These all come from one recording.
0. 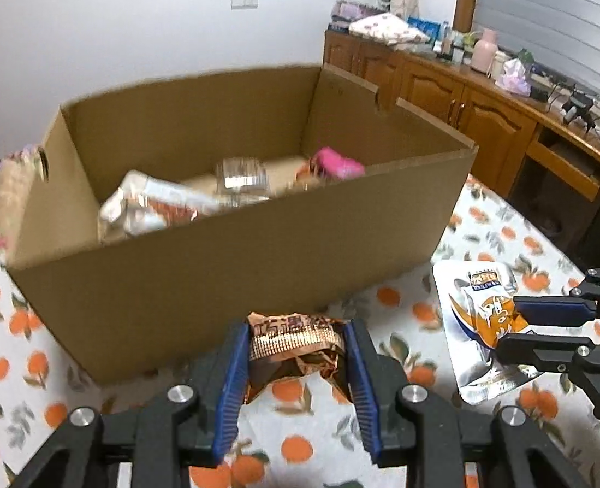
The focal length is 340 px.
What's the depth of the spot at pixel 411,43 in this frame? 1524 millimeters
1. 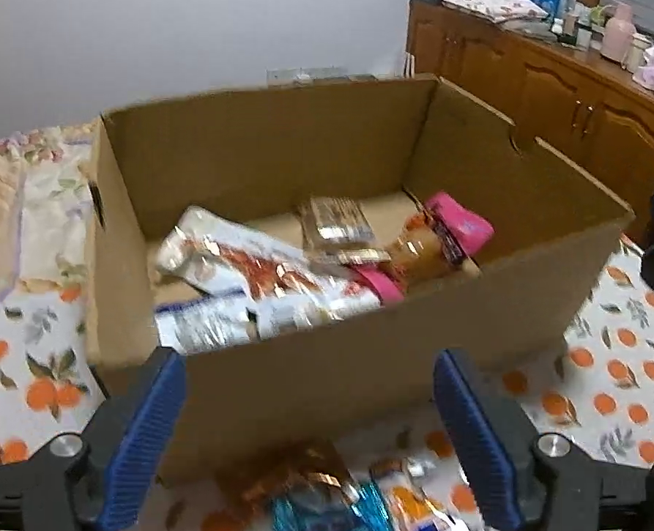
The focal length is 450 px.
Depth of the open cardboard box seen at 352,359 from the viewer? 189 millimeters
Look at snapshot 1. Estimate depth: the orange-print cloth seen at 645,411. 265 millimeters
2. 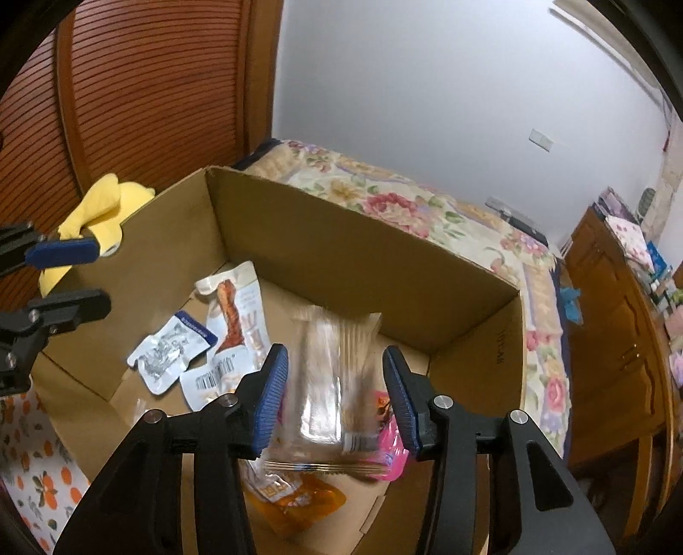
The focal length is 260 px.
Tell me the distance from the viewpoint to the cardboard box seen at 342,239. 212 millimeters
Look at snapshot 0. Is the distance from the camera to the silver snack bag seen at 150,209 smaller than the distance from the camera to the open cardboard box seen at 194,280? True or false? False
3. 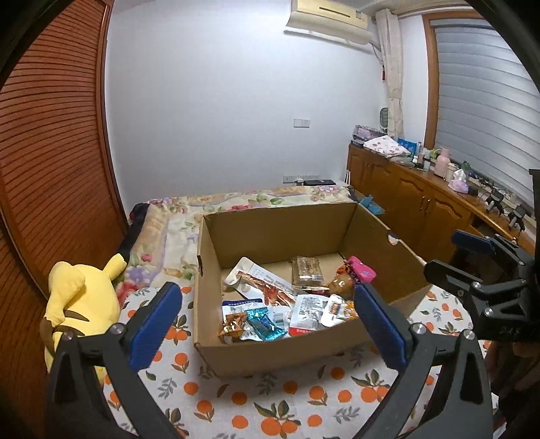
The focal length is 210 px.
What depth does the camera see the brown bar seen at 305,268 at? 365 millimeters
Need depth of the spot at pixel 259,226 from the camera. 374 millimeters
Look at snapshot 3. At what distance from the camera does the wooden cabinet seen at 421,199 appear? 1227 millimeters
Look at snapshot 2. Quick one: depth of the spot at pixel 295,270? 259 millimeters
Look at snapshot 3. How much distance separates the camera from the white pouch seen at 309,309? 288 millimeters
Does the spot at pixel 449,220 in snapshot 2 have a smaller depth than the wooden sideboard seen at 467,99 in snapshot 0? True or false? True
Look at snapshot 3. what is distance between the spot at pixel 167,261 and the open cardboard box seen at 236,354 717 millimeters
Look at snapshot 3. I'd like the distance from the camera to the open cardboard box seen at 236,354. 165 millimeters
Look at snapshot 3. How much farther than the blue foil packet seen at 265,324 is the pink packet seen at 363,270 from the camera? 66 millimeters
